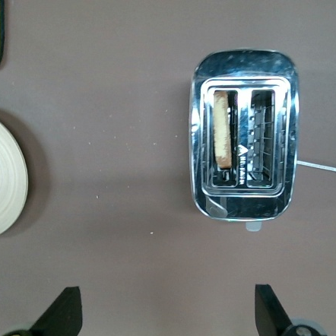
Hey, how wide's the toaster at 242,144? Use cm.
About 15.4 cm
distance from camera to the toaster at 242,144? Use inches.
About 16.8 in
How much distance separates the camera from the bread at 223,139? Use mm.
About 398 mm
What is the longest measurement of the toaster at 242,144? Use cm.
About 24.4 cm
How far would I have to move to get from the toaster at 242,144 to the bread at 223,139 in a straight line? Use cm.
About 4.2 cm
